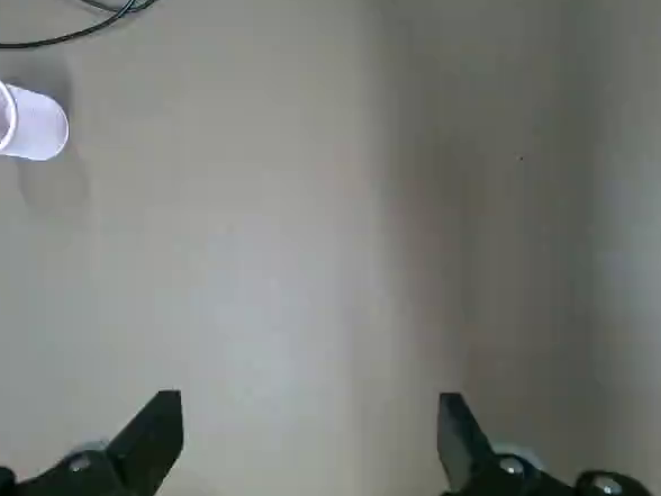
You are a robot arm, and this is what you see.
[request] In three-dimensional space, how far apart are the point at (184, 127) and the point at (428, 421) (meters)?
[reply] 0.507 m
[request] For this image, is the point at (622, 467) less than 0.3 m away from the camera? Answer yes or no.
[reply] no
[request] How long would a straight line from the point at (515, 438) to the point at (281, 111) be (meters)?
[reply] 0.537 m
[request] What's the range from the camera to the point at (428, 421) (meters)?
[reply] 0.590 m
[request] The point at (184, 127) — depth (meters)?
[reply] 0.562 m
[request] Distance between the point at (622, 467) and the point at (118, 212) please
Answer in meters.
[reply] 0.766 m
[request] So how far away from us is the point at (281, 111) in this picture (meters)?
[reply] 0.555 m
